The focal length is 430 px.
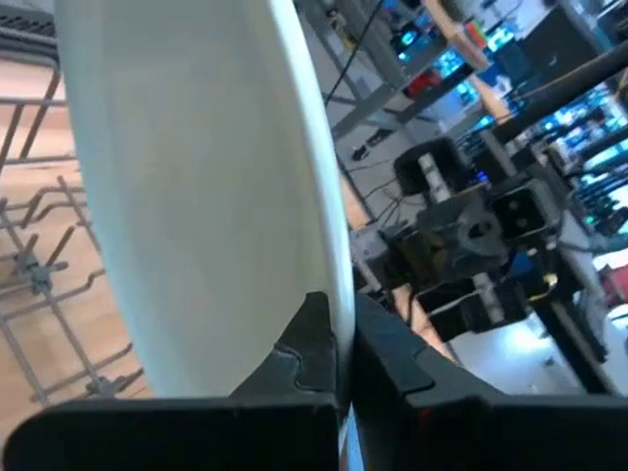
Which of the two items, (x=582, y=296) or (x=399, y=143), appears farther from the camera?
(x=399, y=143)

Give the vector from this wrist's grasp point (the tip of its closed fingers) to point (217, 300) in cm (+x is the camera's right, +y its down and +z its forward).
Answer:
(-4.1, 0.4, 4.4)

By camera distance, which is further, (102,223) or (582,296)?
(582,296)

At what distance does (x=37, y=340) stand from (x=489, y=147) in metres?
0.968

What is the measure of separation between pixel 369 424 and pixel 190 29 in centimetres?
11.9

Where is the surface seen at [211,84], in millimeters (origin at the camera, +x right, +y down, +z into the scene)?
(-31, -46, 128)

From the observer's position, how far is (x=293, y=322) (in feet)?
0.280

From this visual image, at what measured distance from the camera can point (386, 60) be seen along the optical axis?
2.072 metres

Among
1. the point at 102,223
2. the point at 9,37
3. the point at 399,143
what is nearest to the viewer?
the point at 102,223

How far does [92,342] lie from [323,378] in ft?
1.065

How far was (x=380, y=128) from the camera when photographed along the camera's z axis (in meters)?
2.687

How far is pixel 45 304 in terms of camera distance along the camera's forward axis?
0.318 meters

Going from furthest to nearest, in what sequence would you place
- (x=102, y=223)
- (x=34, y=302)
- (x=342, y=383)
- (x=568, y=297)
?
(x=568, y=297) → (x=34, y=302) → (x=102, y=223) → (x=342, y=383)

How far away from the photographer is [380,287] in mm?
613

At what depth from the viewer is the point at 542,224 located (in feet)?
1.318

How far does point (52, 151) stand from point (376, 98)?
1.933 m

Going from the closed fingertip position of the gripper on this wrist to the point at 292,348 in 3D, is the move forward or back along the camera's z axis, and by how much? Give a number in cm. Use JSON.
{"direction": "back", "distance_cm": 3.6}

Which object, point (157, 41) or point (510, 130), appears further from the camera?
point (510, 130)

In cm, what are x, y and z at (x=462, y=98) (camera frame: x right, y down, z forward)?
(129.7, -119.8, 376.6)

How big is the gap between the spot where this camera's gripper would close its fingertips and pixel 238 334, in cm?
5.3

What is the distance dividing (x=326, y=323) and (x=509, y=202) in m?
0.380

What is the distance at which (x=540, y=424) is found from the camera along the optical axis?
3.6 cm

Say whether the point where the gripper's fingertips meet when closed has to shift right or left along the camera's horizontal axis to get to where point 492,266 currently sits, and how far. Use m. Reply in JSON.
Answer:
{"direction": "right", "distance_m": 0.156}

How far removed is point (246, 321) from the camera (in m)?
0.144

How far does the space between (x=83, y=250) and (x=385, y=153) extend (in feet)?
9.597

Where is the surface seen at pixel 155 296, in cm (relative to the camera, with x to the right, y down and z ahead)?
(-6.9, 2.6, 18.1)

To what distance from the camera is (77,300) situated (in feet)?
1.106
